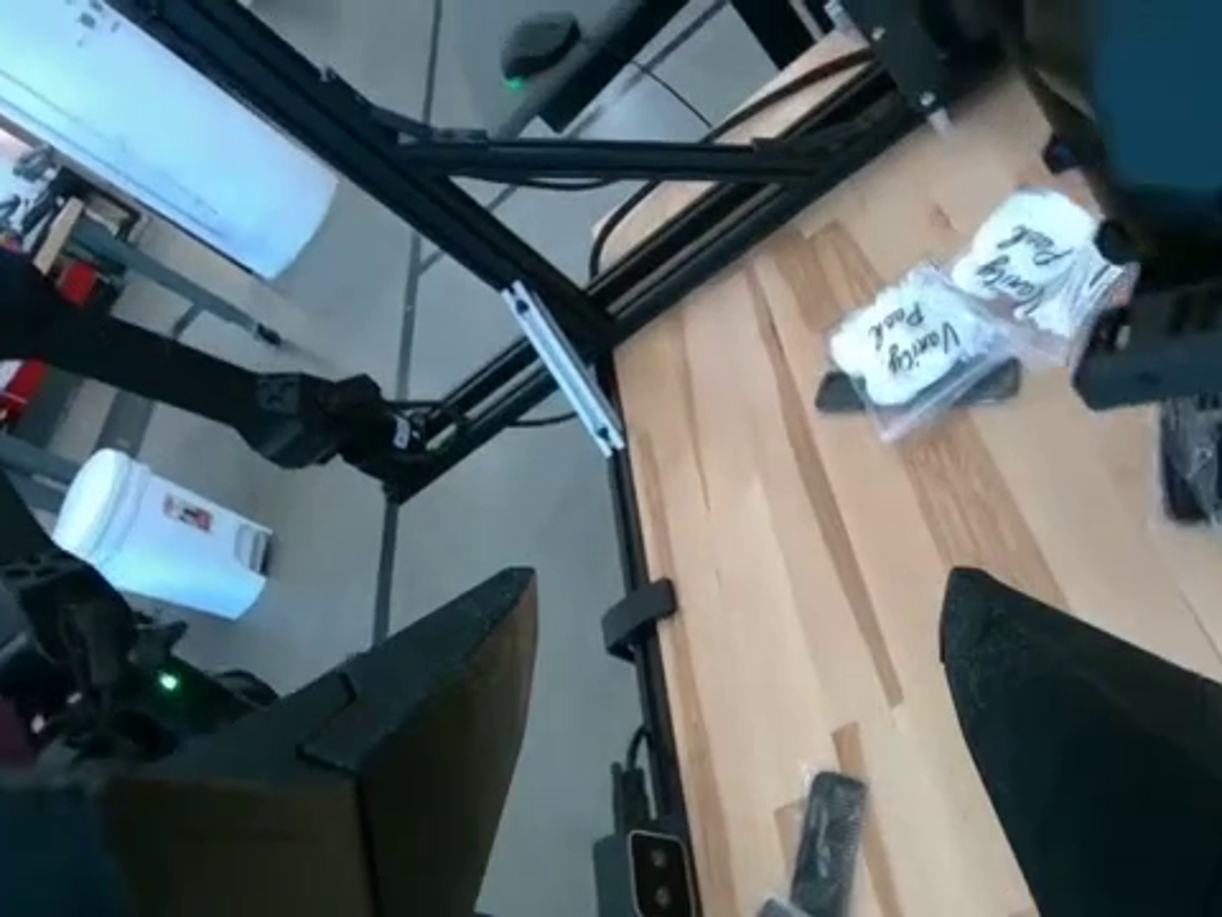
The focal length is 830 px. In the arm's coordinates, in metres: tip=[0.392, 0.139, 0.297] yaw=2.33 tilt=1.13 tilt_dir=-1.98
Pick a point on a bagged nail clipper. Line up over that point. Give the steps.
Bagged nail clipper: at (1032, 268)
Spot straight below the gripper: (1219, 890)
Error right in the picture ≈ 0.018 m, ignoring height (the point only appears left of the landing spot because of the viewpoint)
Error up in the picture ≈ 0.299 m
Picture right, in the arm's axes = (cos(yaw), sin(yaw)) = (cos(2.33), sin(2.33)) = (-0.688, 0.725)
Picture up, in the arm's axes = (-sin(yaw), cos(yaw)) = (-0.725, -0.688)
Move = error right * picture right + error up * picture up = 0.018 * (-0.688, 0.725) + 0.299 * (-0.725, -0.688) = (-0.229, -0.193) m
Goal = tip + move = (0.392, 0.139) + (-0.229, -0.193) = (0.163, -0.054) m
Length of the move = sqrt((-0.229)^2 + (-0.193)^2) = 0.299 m
Lined up to begin with (within 0.02 m)? 0.299 >= 0.02, so no
